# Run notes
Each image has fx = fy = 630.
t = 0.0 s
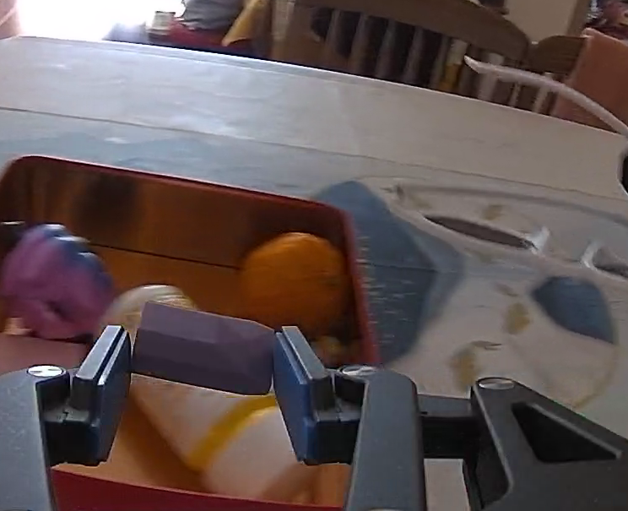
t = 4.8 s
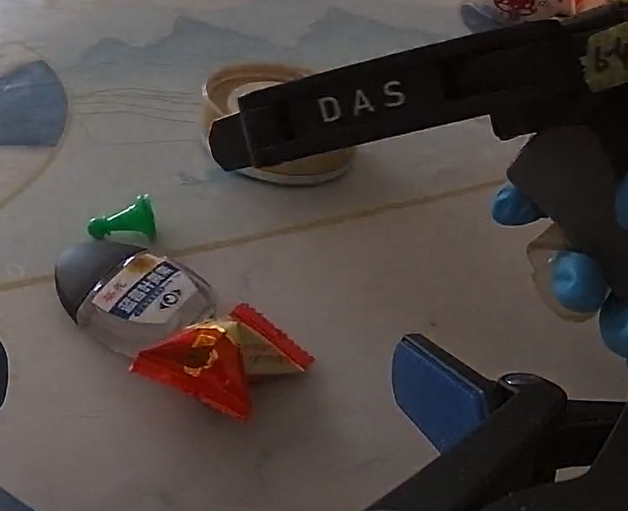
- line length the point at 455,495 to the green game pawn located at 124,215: 177 millimetres
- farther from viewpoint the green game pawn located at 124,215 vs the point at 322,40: The point at 322,40
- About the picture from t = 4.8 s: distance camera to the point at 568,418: 95 millimetres
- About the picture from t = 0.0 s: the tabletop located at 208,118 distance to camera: 522 millimetres
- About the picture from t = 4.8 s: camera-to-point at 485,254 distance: 265 millimetres
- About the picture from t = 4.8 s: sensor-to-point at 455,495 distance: 71 millimetres
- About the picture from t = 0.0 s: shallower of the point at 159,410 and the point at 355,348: The point at 159,410
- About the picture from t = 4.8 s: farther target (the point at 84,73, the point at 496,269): The point at 84,73
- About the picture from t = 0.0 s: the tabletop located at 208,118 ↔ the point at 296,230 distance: 225 millimetres
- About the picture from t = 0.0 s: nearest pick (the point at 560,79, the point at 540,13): The point at 560,79
